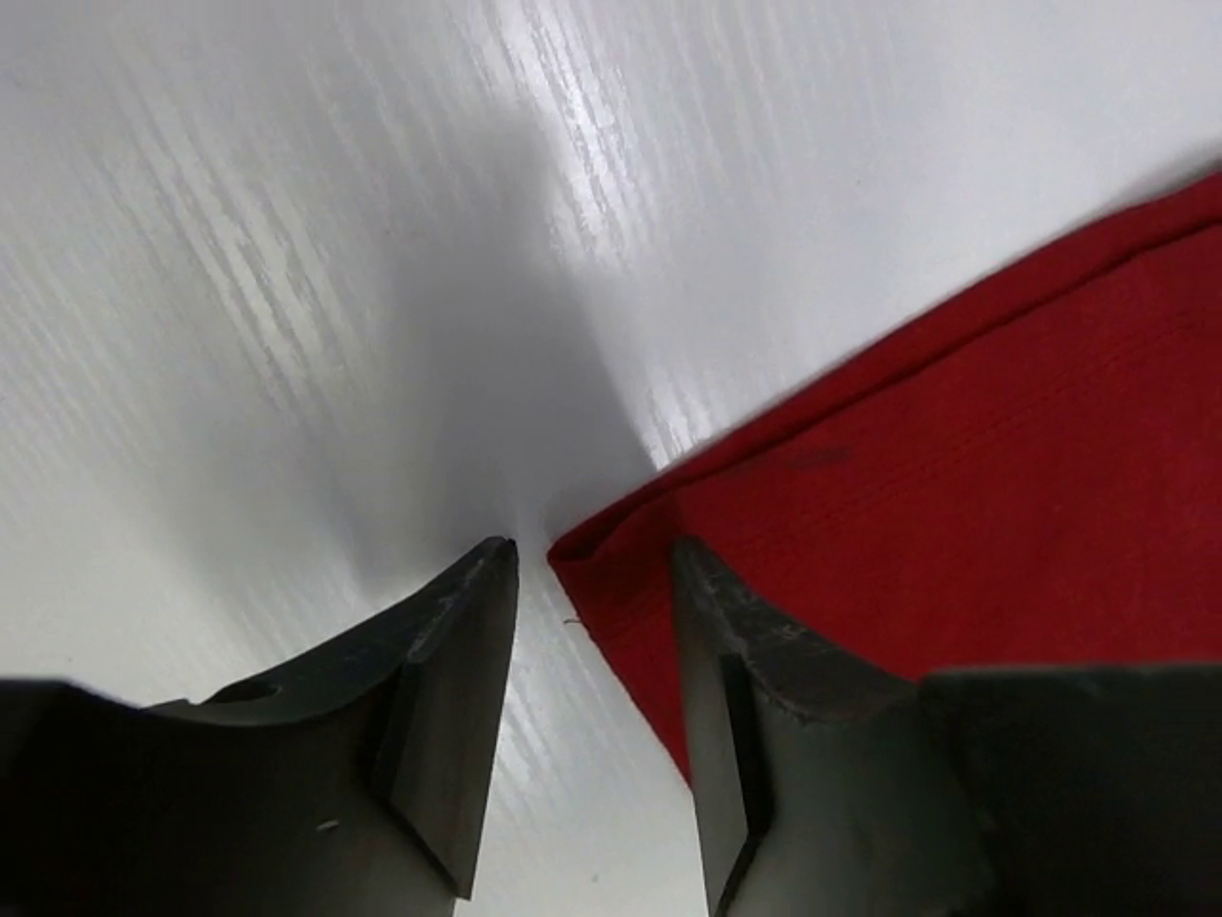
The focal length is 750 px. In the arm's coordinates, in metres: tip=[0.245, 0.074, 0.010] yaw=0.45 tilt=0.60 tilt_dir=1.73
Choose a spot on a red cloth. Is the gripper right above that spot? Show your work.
Red cloth: at (995, 488)
Spot straight below the gripper: (587, 550)
Offset right in the image ≈ 0.089 m
Offset up in the image ≈ 0.007 m
Image right, in the arm's axes = (cos(yaw), sin(yaw)) = (cos(0.45), sin(0.45)) = (0.900, 0.435)
Image up, in the arm's axes = (-sin(yaw), cos(yaw)) = (-0.435, 0.900)
Move = offset right * image right + offset up * image up = 0.089 * (0.900, 0.435) + 0.007 * (-0.435, 0.900) = (0.077, 0.045) m
Goal = tip + move = (0.245, 0.074) + (0.077, 0.045) = (0.322, 0.119) m
Distance to move = sqrt(0.077^2 + 0.045^2) = 0.089 m
Lined up (within 0.02 m)? 0.089 >= 0.02, so no
